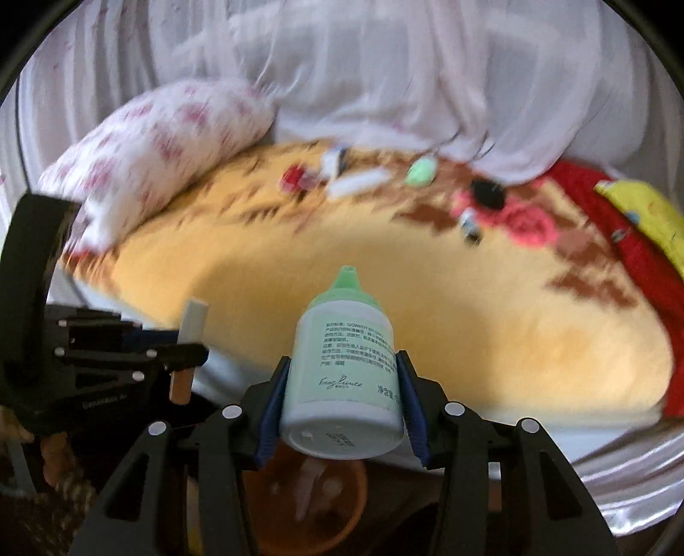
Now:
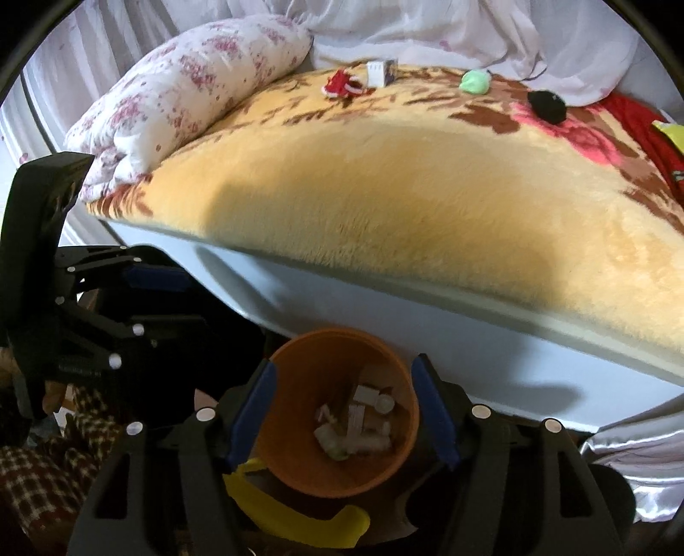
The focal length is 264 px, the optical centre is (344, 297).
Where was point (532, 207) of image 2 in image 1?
[448, 333]
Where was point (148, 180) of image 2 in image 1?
[114, 257]
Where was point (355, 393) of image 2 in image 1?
[306, 465]
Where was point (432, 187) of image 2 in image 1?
hidden
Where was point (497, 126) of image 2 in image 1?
[437, 223]
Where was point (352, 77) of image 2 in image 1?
[306, 170]
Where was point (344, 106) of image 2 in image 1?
[297, 202]
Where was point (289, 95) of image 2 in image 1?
[248, 179]
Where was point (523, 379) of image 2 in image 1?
hidden
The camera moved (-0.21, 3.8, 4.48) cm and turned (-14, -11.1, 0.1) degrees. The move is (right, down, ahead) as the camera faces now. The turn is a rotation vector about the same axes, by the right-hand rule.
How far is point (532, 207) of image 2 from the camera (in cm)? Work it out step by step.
In image 1: (448, 333)
Lens distortion: too large to triangulate
Estimated depth: about 12.2 cm
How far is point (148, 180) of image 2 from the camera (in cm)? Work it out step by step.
In image 1: (114, 257)
Lens distortion: too large to triangulate
Estimated depth: about 29.2 cm
